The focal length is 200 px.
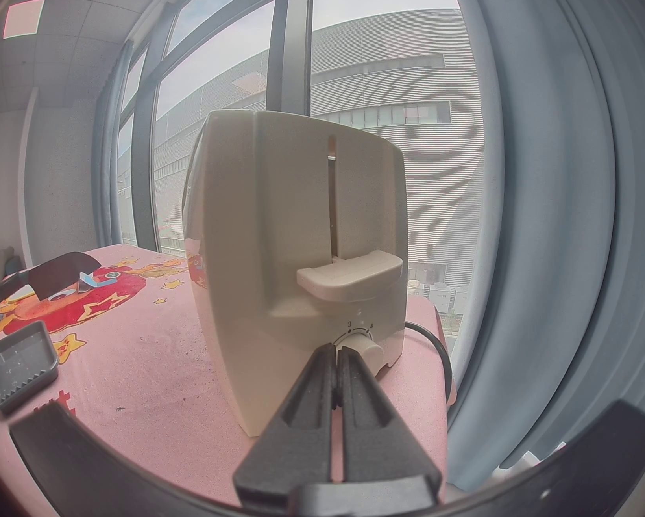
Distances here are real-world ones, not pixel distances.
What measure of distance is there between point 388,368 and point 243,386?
0.107 m

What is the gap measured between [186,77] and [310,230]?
61.25 inches

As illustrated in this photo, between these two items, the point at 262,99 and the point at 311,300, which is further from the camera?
the point at 262,99

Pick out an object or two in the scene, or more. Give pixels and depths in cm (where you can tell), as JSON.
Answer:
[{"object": "lever", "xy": [350, 274], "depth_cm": 8.2}, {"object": "small dial", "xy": [360, 348]}]

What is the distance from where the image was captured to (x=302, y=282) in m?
0.085

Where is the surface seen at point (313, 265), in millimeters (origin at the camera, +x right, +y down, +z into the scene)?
(-4, 3, 91)

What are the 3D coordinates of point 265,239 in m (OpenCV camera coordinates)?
(-0.022, -0.007, 0.079)

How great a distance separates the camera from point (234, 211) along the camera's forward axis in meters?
0.070

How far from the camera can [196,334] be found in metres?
0.186

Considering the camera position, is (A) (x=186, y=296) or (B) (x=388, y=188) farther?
(A) (x=186, y=296)

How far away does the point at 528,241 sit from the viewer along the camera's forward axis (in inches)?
9.04

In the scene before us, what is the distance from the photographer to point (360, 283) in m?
0.079

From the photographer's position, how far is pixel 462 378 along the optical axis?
0.388m

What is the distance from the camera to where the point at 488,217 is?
29.0cm

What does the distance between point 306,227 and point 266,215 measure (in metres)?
0.018

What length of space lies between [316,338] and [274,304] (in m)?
0.028

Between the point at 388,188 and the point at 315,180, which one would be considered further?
the point at 388,188

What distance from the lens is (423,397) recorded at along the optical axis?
112mm
